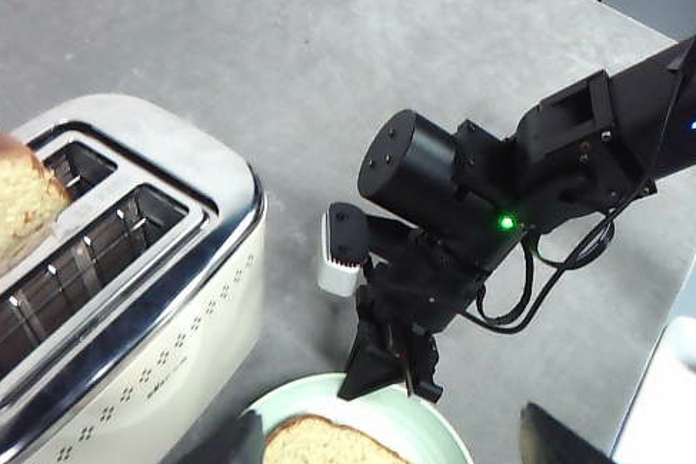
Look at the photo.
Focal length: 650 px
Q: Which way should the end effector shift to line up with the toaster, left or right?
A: Left.
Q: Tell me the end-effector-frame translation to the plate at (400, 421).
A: Right: 5 millimetres, then down: 227 millimetres, then forward: 340 millimetres.
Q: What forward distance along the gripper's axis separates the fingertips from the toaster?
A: 175 millimetres.
